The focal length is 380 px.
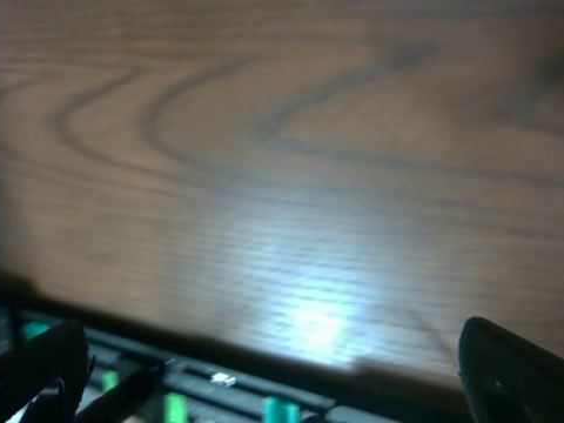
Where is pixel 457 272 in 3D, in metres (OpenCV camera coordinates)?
(0.098, 0.034, 0.216)

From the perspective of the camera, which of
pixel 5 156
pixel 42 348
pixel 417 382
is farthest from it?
pixel 5 156

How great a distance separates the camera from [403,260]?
0.226 metres

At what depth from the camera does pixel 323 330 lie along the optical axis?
0.826 ft

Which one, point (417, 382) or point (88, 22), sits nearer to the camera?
point (417, 382)

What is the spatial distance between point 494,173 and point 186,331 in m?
0.238

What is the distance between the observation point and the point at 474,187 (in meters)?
0.206

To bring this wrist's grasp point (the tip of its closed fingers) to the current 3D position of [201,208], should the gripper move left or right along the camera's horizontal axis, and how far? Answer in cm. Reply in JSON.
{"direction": "left", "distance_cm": 5.4}

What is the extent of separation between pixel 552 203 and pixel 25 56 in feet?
1.311

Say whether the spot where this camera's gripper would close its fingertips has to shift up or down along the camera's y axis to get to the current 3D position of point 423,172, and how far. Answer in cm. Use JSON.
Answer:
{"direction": "up", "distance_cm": 5.6}

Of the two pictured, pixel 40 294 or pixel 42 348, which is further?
pixel 40 294

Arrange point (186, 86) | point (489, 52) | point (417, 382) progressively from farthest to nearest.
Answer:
point (186, 86) → point (417, 382) → point (489, 52)

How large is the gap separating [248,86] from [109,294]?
0.212 metres

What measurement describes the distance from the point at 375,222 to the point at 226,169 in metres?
0.105

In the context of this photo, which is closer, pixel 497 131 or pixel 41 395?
pixel 41 395

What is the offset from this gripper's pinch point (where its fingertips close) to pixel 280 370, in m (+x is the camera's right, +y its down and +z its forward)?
(0.002, 0.076, 0.170)

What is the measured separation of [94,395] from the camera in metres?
0.327

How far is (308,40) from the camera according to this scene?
22.7 cm

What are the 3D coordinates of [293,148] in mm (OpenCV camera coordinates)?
(7, -40, 240)

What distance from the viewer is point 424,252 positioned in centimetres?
22.1

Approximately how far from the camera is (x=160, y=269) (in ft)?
0.971

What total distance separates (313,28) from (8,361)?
8.56 inches

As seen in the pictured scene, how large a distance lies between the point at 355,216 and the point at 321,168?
0.036 meters

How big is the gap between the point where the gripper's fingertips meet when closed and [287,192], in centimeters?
15.9

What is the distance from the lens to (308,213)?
0.798ft

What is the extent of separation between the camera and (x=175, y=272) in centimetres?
29.1

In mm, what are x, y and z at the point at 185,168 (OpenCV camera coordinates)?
(-70, -31, 273)
